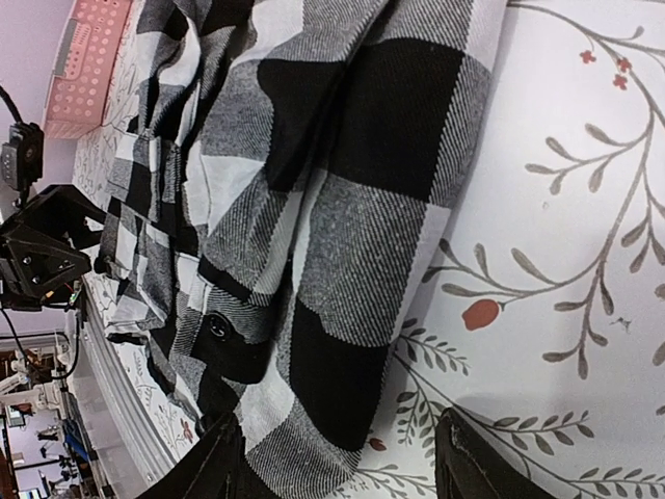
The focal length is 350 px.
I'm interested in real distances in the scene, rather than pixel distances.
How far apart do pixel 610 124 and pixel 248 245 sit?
0.109 m

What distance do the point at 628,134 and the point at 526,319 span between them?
0.175 ft

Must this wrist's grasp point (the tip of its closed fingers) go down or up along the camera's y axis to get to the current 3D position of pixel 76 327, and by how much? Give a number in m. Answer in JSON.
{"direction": "down", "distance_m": 0.100}

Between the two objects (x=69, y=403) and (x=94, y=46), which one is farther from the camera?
(x=69, y=403)

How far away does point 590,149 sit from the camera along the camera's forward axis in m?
0.068

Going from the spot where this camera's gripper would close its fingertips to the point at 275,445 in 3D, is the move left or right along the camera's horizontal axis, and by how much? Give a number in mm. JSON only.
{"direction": "left", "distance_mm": 23}

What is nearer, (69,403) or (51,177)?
(51,177)

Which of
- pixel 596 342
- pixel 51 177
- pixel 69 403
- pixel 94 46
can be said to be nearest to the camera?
pixel 596 342

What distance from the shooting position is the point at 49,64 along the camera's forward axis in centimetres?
48.8

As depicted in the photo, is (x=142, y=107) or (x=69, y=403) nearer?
(x=142, y=107)

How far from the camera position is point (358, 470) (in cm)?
11.6

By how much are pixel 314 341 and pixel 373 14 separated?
0.091m

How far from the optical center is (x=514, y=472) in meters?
0.057

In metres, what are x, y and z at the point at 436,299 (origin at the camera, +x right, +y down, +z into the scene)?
(0.029, 0.015, 0.097)

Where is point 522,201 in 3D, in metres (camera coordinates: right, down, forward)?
(0.047, -0.012, 0.081)

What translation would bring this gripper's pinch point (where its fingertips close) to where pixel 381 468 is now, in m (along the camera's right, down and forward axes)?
(0.016, 0.026, 0.016)

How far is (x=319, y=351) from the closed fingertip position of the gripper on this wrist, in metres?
0.024

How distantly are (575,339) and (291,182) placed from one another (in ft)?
0.289

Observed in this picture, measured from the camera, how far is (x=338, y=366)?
0.094 metres

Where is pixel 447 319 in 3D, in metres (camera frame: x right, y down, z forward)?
(0.032, 0.020, 0.095)

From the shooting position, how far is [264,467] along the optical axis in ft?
0.383

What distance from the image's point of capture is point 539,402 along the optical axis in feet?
0.250

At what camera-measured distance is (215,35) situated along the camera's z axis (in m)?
0.138

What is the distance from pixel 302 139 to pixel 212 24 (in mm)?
103

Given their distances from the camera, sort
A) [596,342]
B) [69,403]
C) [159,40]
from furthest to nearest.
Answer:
[69,403] > [159,40] > [596,342]

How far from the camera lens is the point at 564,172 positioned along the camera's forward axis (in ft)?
0.240

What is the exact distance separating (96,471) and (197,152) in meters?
0.936
